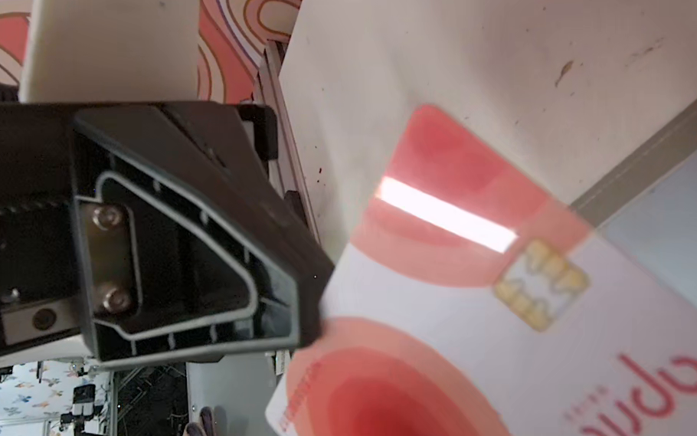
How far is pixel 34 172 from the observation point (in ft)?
0.469

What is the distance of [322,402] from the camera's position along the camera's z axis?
0.337 feet

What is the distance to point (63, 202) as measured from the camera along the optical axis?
0.502 ft

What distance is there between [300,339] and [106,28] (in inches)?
4.11

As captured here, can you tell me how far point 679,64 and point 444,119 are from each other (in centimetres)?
13.5

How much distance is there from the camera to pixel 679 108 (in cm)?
16.6

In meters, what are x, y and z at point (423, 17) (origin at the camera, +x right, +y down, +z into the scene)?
(0.045, -0.112, 0.308)

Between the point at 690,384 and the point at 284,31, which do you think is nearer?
the point at 690,384

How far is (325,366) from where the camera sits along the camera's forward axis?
0.332 ft

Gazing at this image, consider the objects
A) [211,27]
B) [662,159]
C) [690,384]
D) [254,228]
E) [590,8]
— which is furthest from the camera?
[211,27]

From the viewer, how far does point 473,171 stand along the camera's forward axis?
0.076m

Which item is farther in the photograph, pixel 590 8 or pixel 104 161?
pixel 590 8

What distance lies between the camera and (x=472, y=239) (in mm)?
79

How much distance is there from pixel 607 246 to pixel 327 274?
0.174 feet

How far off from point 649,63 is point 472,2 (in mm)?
113

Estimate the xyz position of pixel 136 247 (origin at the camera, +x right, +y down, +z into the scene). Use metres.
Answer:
(-0.059, 0.008, 0.146)

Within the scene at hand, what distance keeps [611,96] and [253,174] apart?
0.140 m

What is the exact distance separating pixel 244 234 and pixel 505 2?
0.195m

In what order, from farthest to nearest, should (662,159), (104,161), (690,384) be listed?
(662,159) → (104,161) → (690,384)

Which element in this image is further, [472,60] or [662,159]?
[472,60]

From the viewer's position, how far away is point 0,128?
13.6 centimetres

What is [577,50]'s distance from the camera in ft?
0.672

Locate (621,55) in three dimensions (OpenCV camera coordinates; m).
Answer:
(0.100, -0.056, 0.186)
